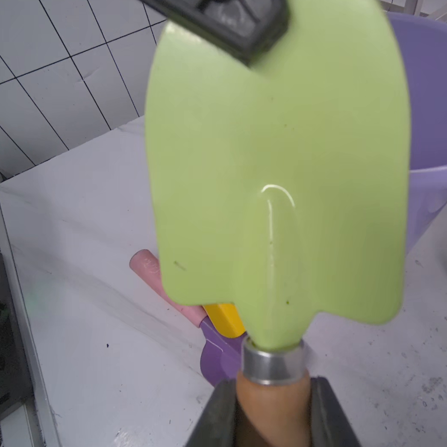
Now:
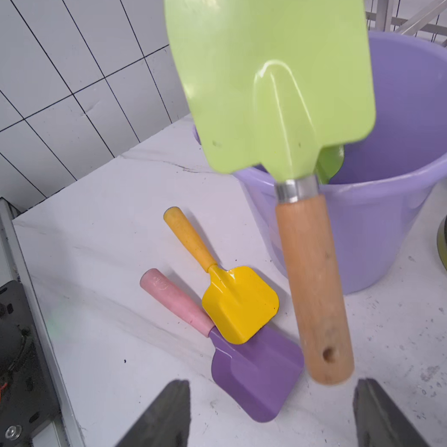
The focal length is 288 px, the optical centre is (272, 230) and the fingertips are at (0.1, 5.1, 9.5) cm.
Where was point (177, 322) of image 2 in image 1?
[167, 308]
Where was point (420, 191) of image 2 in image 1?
[443, 191]
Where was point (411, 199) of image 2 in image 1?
[431, 200]
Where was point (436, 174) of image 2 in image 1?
out of view
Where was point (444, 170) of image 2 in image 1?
out of view
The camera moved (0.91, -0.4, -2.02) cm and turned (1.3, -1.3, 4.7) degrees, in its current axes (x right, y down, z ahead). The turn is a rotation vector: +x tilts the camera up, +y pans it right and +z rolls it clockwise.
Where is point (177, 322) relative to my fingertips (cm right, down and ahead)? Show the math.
Same point in image 1: (167, 308)
Lens distortion: small
Corrected for the turn = (167, 308) rotated by (-1.3, 1.3, -4.7) degrees = (181, 323)
Disparity in x = 181 - 177 = 4 px, too small to triangulate
Depth by eye ≈ 33.0 cm
Right of the camera ≈ -10.8 cm
Down from the camera ≈ 9.8 cm
Offset = (right, down, depth) - fingertips = (-10.8, 9.8, 33.0) - (0.1, 5.1, 9.5) = (-10.9, 4.7, 23.5) cm
Is that point where the fingertips would close? no
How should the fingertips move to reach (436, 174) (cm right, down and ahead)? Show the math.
Same point in image 1: out of view, so can't triangulate
Depth by eye ≈ 16.5 cm
Right of the camera ≈ 9.4 cm
Down from the camera ≈ -3.0 cm
Offset = (right, down, depth) - fingertips = (9.4, -3.0, 16.5) - (0.1, 5.1, 9.5) = (9.3, -8.1, 7.0) cm
Is that point where the fingertips would close? no
